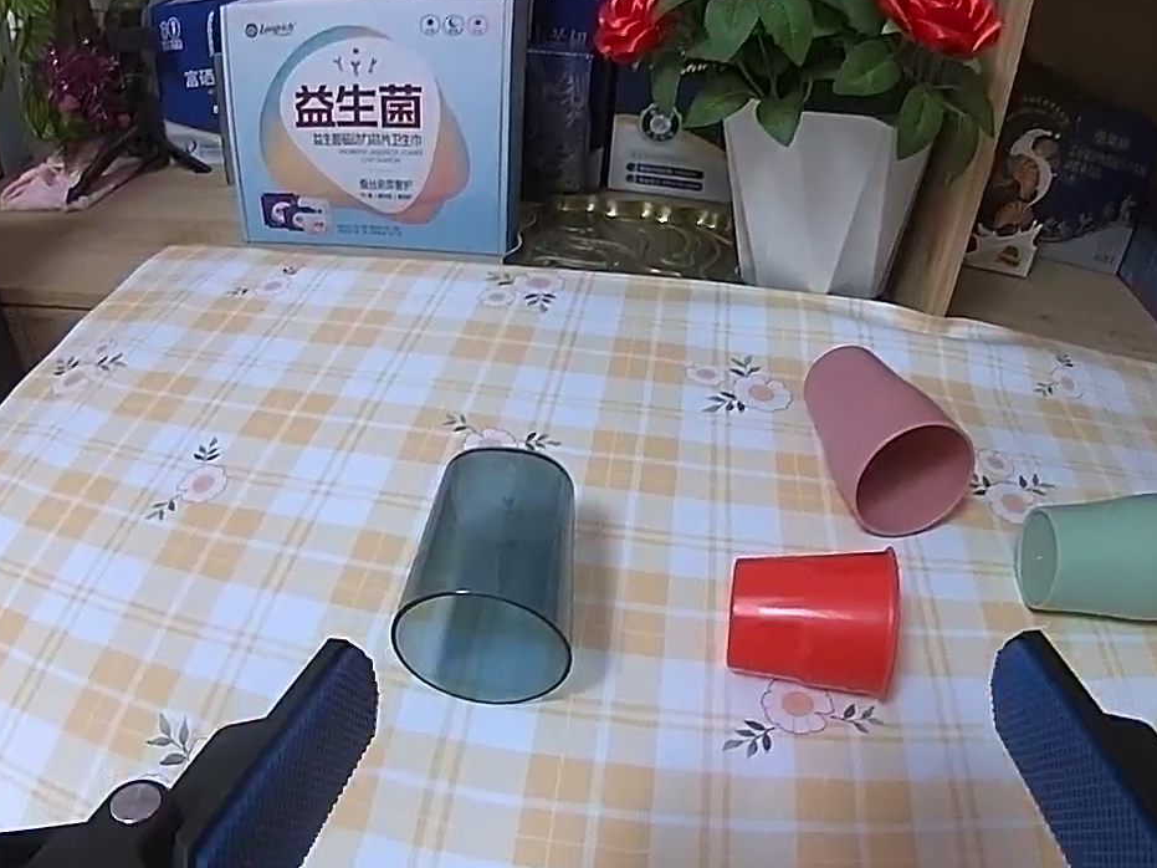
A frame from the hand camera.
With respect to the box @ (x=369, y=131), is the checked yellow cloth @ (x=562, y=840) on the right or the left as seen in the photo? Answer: Right.
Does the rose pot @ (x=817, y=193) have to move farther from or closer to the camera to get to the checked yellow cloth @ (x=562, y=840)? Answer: Closer.
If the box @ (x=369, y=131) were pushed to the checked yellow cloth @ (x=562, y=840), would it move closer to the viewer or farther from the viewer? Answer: Closer.
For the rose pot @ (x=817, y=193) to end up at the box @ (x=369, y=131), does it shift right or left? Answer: Left.
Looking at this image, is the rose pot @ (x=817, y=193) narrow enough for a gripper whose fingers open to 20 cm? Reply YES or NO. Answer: YES.
